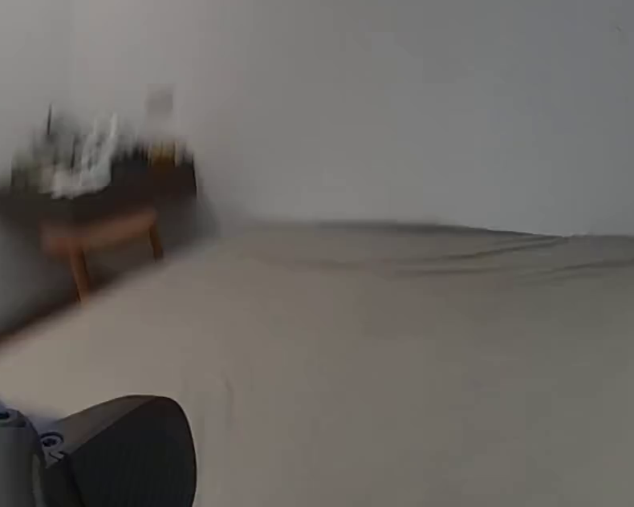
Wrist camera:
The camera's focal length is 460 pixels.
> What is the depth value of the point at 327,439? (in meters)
0.678 m
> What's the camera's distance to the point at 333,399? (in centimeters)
76.5 cm
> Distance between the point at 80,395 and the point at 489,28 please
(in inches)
56.9 in
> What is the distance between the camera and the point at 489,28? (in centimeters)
117.0 cm
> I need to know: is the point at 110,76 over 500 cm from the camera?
Nope
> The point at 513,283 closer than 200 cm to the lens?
Yep
